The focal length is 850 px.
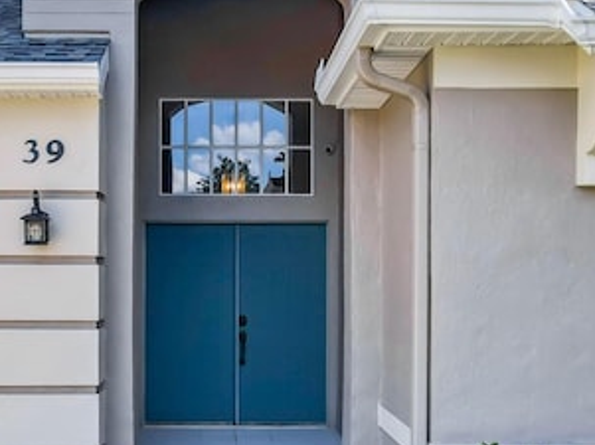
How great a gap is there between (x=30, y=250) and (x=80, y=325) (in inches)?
25.6

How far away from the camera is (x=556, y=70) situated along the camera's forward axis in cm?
500

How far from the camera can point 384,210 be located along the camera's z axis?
6.44m

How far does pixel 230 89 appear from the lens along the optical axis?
8770mm

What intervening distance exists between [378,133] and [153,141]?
9.50 feet

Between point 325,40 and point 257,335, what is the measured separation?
3.09 meters

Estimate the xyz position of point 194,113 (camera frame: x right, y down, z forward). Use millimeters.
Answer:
(-1063, -1111, 8798)

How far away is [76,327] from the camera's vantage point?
6.06 m

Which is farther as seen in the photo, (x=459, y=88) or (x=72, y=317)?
(x=72, y=317)

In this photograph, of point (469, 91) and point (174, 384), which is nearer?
point (469, 91)

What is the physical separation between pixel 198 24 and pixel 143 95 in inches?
35.9

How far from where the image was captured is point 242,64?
877 centimetres

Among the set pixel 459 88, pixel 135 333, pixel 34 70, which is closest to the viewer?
pixel 459 88

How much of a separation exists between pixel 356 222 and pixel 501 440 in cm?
233

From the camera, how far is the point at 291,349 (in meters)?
8.99

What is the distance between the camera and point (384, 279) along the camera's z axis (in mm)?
6459

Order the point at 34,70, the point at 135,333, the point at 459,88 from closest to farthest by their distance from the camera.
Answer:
the point at 459,88
the point at 34,70
the point at 135,333

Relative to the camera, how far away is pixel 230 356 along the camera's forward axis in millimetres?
8956

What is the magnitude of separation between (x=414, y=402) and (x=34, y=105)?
11.1 feet

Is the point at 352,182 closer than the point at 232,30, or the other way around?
the point at 352,182

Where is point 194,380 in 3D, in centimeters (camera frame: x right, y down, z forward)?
(-109, 167, 889)

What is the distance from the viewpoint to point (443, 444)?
4.82 meters

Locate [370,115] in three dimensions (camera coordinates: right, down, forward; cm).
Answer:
(55, -81, 673)
